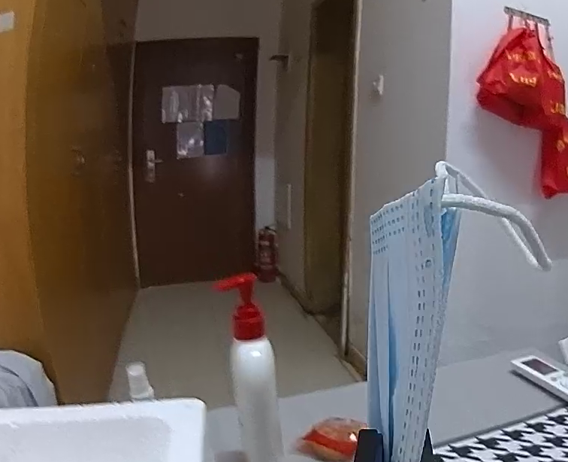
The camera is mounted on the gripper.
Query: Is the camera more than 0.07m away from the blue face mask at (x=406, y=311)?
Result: yep
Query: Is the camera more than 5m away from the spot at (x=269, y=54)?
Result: nope
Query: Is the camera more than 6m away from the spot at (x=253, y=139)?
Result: nope
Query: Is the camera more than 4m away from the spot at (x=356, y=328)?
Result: nope
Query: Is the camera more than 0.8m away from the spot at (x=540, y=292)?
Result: yep
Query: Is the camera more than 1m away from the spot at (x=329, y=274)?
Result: yep
